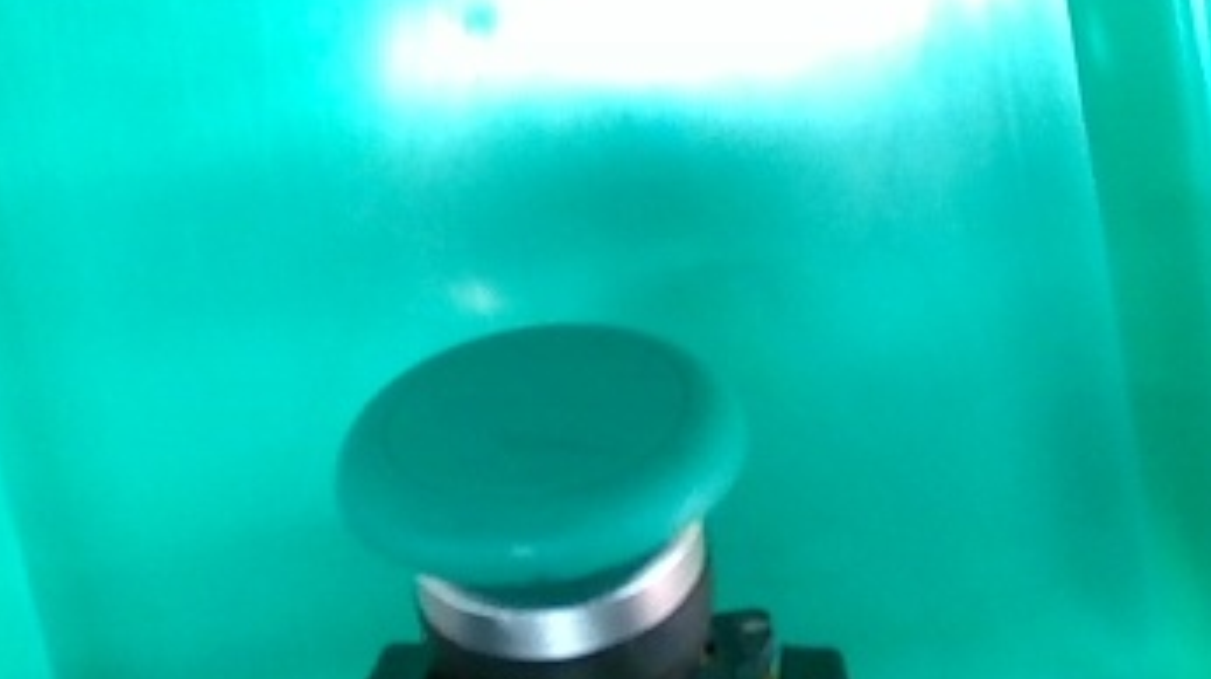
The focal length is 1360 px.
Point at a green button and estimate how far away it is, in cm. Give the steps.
Pixel: (547, 456)
Edge pixels: (341, 503), (737, 411)
Apparent size = √((737 - 341)² + (503 - 411)²) = 407 px
True size ≈ 4.0 cm
Depth = focal length × true size / apparent size = 1360 × 4.0 / 407 = 13.4 cm
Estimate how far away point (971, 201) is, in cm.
25.2
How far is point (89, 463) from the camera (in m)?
0.26
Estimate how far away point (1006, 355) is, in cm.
25.5
